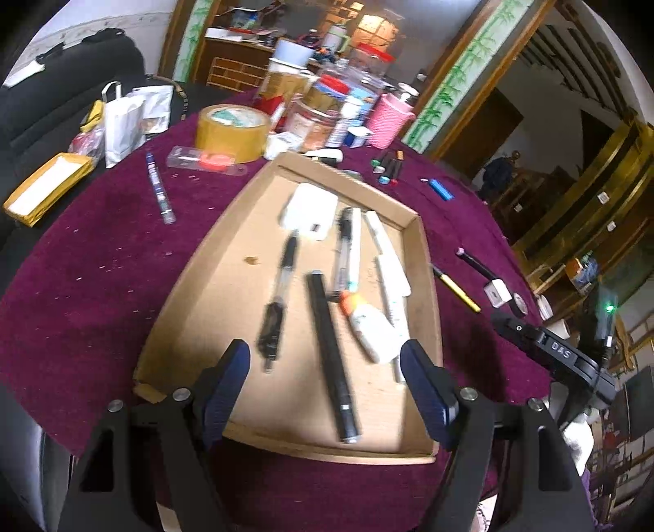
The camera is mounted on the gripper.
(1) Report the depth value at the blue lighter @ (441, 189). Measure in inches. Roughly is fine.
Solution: It's about 22 inches away.
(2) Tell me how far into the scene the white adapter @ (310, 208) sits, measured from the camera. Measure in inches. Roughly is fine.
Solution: About 10 inches.
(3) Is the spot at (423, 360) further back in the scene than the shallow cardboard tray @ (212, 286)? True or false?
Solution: False.
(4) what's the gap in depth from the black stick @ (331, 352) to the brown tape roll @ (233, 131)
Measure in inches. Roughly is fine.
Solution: 3 inches, approximately.
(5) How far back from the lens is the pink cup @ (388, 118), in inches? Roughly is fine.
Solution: It's roughly 20 inches from the lens.
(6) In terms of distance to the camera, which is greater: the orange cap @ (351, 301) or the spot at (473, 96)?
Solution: The spot at (473, 96), it's more distant.
